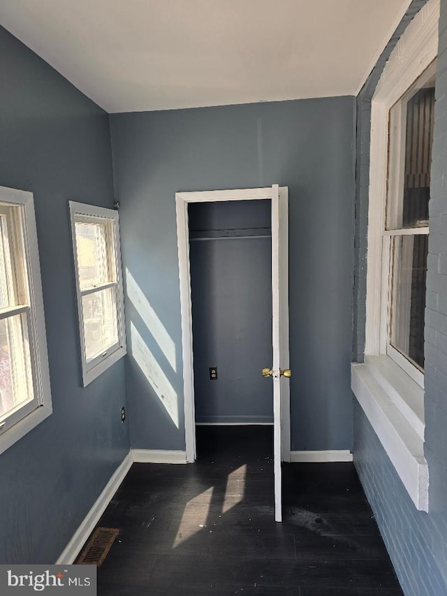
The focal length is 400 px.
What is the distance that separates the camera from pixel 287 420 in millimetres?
3145

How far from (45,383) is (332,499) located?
6.62ft

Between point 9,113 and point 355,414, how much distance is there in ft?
9.51

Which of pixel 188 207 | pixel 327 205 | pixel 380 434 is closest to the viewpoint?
pixel 380 434

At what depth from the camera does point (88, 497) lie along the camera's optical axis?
2.52 meters

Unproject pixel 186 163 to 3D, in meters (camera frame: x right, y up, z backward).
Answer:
(-0.28, 1.01, -2.99)

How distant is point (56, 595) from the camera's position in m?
1.83

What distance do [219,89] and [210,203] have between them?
1.11 metres

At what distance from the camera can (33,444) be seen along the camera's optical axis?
193 cm

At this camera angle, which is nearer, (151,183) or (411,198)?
(411,198)

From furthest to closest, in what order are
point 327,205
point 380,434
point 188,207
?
point 188,207 > point 327,205 > point 380,434

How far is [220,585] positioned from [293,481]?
3.36 feet

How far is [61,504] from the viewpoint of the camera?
2.18 metres

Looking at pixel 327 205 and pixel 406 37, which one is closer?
pixel 406 37

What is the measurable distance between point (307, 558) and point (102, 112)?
3168 mm

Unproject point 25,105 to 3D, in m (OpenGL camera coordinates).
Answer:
(-0.96, 0.93, -1.93)

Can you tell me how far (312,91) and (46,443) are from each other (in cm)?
272

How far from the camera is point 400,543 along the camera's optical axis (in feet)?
6.59

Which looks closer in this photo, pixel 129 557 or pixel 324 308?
pixel 129 557

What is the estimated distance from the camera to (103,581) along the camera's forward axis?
2.12m

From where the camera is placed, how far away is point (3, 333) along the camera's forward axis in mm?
1862

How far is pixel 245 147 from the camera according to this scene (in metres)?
2.93

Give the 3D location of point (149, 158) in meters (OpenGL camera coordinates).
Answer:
(-0.56, 1.06, -3.02)
